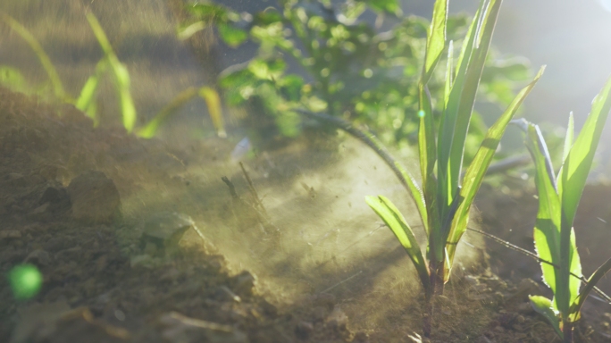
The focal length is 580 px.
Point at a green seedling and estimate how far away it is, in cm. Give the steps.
Location: (117, 72)
Opposite edges: (91, 12), (133, 128)
Size in pixels = √((133 − 91)² + (128 − 12)²) = 123 px
Actual size ≈ 11.1 cm
Distance from the camera = focal length × actual size / size in pixels = 580 × 11.1 / 123 = 52.3 cm
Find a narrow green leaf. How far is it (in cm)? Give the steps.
Location: (481, 167)
Opposite edges: (447, 256), (542, 67)
Size in pixels = √((542 − 447)² + (256 − 67)²) = 212 px
Actual size ≈ 11.9 cm
Distance from the camera = focal length × actual size / size in pixels = 580 × 11.9 / 212 = 32.6 cm
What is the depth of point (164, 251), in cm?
27.5
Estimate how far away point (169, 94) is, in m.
0.555
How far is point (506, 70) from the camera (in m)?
0.638
